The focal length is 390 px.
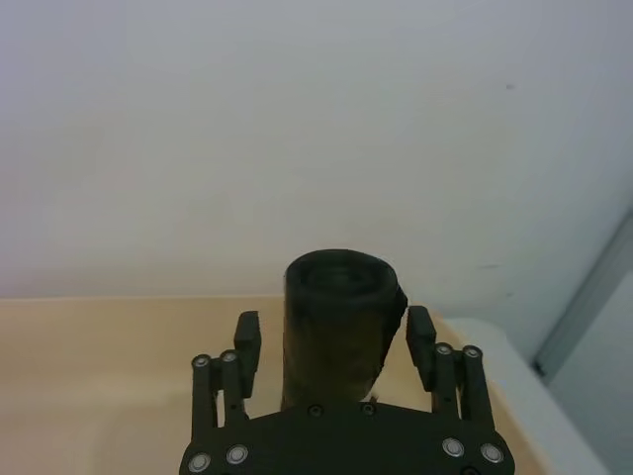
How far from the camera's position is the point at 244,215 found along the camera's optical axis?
1.016ft

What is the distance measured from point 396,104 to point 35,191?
260mm

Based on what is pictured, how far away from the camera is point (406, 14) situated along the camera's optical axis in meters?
0.248

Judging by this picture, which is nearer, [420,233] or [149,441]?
[149,441]

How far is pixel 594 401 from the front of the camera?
40.1 centimetres

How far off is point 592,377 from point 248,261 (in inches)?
14.87

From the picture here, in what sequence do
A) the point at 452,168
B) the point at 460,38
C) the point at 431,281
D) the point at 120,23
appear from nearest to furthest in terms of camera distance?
the point at 120,23, the point at 460,38, the point at 452,168, the point at 431,281

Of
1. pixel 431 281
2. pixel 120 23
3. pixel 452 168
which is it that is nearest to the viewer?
pixel 120 23

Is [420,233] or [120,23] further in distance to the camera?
[420,233]

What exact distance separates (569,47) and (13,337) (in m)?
0.430

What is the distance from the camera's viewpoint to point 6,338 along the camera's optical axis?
0.247m

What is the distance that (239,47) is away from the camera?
0.795ft

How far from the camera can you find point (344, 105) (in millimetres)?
275

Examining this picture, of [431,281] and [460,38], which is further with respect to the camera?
[431,281]

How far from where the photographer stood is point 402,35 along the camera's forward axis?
0.836 ft

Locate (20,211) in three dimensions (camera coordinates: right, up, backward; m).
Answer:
(-0.210, 0.019, -0.271)

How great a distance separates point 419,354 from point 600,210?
330mm

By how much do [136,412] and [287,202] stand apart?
185 millimetres

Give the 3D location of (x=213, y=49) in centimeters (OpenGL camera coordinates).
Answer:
(-6.5, 11.7, -24.0)

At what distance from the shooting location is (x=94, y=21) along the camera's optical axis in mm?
221

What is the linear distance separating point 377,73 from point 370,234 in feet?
0.442

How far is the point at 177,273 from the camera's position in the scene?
32.8cm

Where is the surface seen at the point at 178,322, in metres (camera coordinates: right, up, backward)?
(-0.097, -0.059, -0.269)
